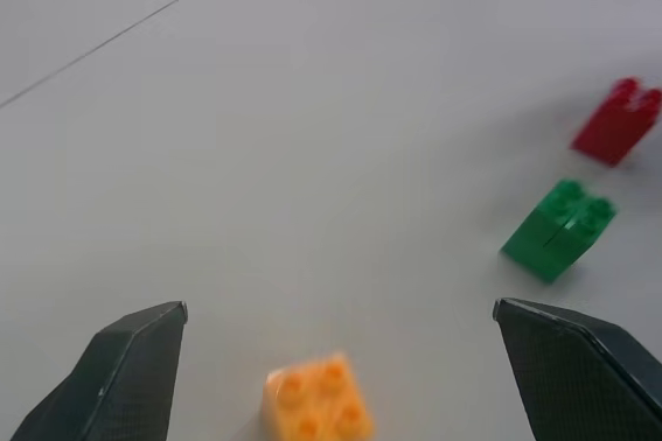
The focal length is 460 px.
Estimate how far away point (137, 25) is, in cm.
31.9
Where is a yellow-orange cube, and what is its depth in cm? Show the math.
Pixel: (318, 419)
Edges: (267, 429), (361, 396)
Size in the image = √((361 − 267)² + (429 − 396)²) = 100 px
Real size ≈ 3.5 cm
Distance = focal length × real size / size in the image = 460 × 3.5 / 100 = 16.1 cm
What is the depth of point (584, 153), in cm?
28.8
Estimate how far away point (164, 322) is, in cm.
8.6
